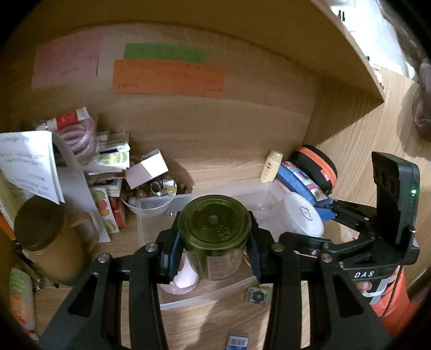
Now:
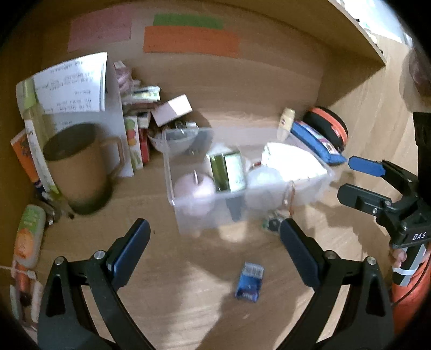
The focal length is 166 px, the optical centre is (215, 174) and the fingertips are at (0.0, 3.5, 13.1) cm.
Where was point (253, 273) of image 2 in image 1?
[238, 344]
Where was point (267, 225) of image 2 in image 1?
[251, 298]
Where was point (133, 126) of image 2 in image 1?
[103, 196]
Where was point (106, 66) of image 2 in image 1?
[53, 148]
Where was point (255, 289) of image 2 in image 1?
out of view
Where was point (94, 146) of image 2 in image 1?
[64, 230]
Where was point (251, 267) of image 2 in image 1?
[236, 339]
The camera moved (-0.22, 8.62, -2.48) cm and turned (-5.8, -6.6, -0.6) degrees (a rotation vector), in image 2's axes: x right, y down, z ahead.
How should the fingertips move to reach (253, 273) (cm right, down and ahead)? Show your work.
Same point in image 1: (238, 344)
Lens distortion: too large to triangulate
Depth by eye ≈ 16.4 cm
Right of the camera ≈ 4.4 cm
Down from the camera ≈ 11.5 cm
From the fingertips = (right, down, depth) - fingertips = (4.4, 11.5, 16.4) - (0.0, 3.5, 13.1) = (4.4, 8.0, 3.3) cm
Between the fingers? no
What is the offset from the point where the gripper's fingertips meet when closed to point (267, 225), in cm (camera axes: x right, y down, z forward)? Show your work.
Same point in image 1: (251, 298)
Lens distortion: too large to triangulate
Depth by eye ≈ 22.1 cm
Right of the camera ≈ 7.4 cm
Down from the camera ≈ 7.3 cm
From the fingertips = (right, down, depth) - fingertips = (7.4, 7.3, 22.1) - (0.0, 3.5, 13.1) = (7.4, 3.8, 9.0) cm
Between the fingers? no
